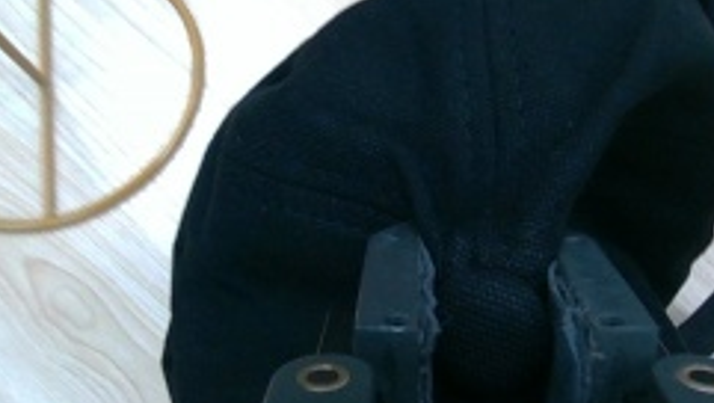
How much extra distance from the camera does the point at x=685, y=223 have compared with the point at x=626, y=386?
8.0 cm
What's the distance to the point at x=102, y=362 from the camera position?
29.4 cm
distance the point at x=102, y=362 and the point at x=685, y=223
24.9 cm
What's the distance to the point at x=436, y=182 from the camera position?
10.7 cm
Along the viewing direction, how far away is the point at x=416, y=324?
7.7 cm
